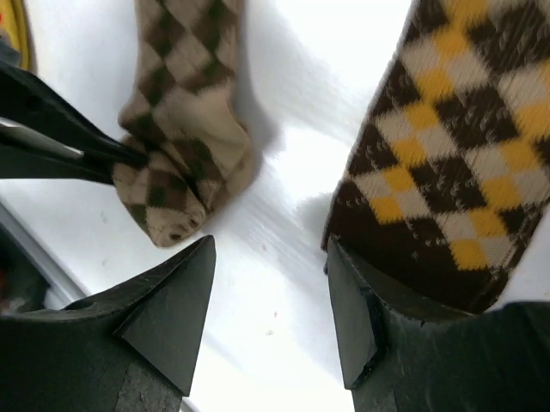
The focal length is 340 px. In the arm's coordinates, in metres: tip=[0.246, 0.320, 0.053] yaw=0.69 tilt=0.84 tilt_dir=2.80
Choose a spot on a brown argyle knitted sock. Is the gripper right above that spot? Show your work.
Brown argyle knitted sock: pixel (178, 116)
Where the gripper would land: (311, 225)
Offset right in the picture: about -0.067 m
Offset up in the picture: about 0.059 m
Picture right, in the arm's axes = (cos(yaw), sin(yaw)) = (cos(0.69), sin(0.69)) = (0.771, 0.637)
Picture up, in the arm's axes = (-sin(yaw), cos(yaw)) = (-0.637, 0.771)
Move = offset right * picture right + offset up * picture up = -0.067 * (0.771, 0.637) + 0.059 * (-0.637, 0.771) = (-0.089, 0.003) m
Target = tip + move = (0.246, 0.320) + (-0.089, 0.003) = (0.157, 0.323) m
Distance to move = sqrt((-0.089)^2 + 0.003^2) = 0.089 m
Lined up (within 0.02 m)? 0.089 >= 0.02, so no
